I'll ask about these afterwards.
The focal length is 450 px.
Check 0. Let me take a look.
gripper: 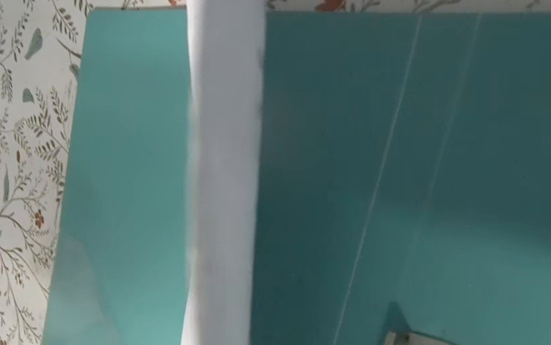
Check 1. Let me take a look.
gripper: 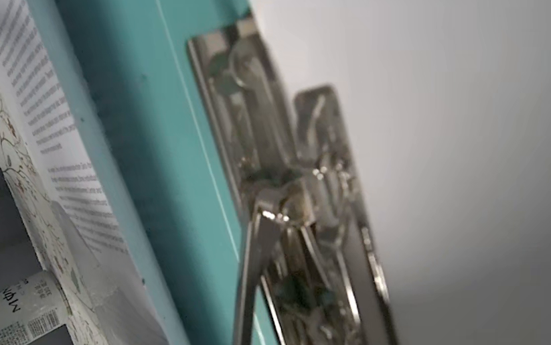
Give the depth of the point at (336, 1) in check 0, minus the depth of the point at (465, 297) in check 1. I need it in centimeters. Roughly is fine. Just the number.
14
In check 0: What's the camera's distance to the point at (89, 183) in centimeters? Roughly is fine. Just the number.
30
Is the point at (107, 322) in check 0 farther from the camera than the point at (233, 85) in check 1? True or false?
True.
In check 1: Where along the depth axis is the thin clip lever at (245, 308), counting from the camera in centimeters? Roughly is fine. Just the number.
9
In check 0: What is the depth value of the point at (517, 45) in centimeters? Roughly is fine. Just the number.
16
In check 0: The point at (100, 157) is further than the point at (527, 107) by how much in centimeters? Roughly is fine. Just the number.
14
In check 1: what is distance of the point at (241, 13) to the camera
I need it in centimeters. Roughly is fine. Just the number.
7
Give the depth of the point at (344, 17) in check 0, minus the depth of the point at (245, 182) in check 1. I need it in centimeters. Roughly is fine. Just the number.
11
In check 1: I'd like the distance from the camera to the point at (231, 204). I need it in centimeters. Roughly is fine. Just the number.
10
